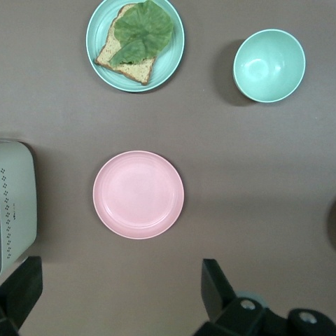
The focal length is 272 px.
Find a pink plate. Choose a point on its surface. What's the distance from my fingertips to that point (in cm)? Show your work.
Where the fingertips would meet: at (122, 273), depth: about 16.4 cm
Pink plate: at (138, 194), depth: about 61.5 cm
Ahead = object depth - fingertip depth = 61.5 - 16.4 = 45.1 cm
Right of the fingertips: about 0.9 cm
Down from the fingertips: about -0.8 cm
Straight-line distance = sqrt(ahead^2 + right^2 + down^2) = sqrt(45.1^2 + 0.9^2 + (-0.8)^2) = 45.1 cm
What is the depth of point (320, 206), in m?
0.602
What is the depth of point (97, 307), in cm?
66.1
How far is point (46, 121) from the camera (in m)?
0.600
